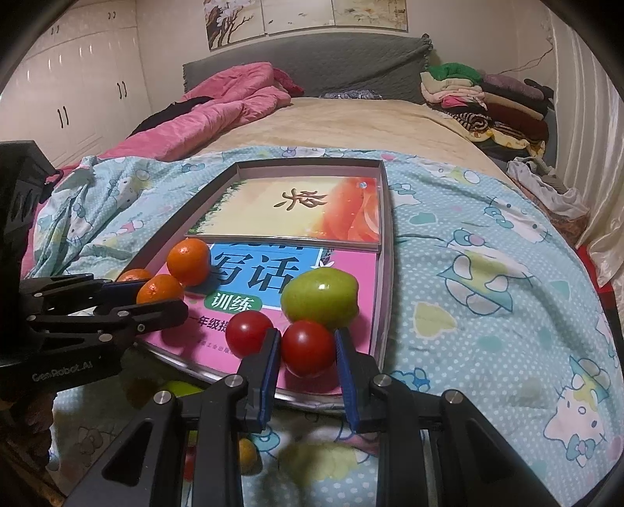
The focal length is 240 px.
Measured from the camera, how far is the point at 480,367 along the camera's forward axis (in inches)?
4.58

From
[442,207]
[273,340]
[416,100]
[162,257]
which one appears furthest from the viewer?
[416,100]

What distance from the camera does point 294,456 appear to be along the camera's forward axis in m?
0.102

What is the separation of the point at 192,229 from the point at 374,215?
19.9 centimetres

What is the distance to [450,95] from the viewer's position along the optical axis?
3.065 ft

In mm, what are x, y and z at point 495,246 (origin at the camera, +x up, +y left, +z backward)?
(28, -192, -190)

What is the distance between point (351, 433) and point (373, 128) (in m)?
0.712

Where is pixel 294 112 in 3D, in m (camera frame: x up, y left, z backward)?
(0.722, 0.068, -0.900)

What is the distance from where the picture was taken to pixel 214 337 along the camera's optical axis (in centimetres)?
15.6

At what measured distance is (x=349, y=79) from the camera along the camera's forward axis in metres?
1.353

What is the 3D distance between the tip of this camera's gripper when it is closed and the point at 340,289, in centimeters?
3.2

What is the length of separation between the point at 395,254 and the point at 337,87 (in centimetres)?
186.2

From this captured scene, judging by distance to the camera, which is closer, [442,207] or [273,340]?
[273,340]

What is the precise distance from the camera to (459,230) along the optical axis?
20.4 cm

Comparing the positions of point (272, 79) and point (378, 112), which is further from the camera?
point (272, 79)

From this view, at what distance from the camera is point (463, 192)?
0.270 meters

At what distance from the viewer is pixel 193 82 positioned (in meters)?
1.473

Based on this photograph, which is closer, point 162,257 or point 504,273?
point 504,273

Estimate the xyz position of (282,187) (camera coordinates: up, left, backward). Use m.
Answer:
(0.110, 0.035, -0.291)

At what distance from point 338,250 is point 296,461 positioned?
16.5 cm

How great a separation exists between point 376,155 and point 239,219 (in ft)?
0.876

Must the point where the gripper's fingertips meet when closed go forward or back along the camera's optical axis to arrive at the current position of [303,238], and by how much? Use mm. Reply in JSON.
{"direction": "forward", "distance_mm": 83}

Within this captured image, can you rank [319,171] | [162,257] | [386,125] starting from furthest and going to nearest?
[386,125], [319,171], [162,257]

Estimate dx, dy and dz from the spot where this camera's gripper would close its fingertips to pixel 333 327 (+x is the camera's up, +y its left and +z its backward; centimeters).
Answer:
(0.7, -1.2, 0.0)

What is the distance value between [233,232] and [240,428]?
199 millimetres

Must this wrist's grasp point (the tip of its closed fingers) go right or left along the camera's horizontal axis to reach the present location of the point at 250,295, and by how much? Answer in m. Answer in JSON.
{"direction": "left", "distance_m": 0.047}

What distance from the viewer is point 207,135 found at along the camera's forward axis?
613 millimetres
